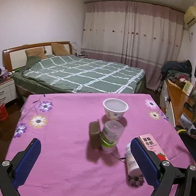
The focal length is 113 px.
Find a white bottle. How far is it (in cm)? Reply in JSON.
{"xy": [131, 159], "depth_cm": 23.0}
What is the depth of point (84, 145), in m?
0.31
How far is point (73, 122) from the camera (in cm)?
38.8
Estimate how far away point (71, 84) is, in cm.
114.1
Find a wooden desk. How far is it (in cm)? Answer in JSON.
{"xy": [176, 96], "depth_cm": 109.3}
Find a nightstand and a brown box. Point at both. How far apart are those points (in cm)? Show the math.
Nightstand: pixel (0, 92), depth ≈ 144.9 cm
Brown box: pixel (94, 137), depth ≈ 26.5 cm
Offset across the image ≈ 142.5 cm
Depth offset = 144.9 − 26.5 = 118.4 cm
Total distance = √(offset across the image² + depth offset²) = √(142.5² + 118.4²) = 185.3 cm
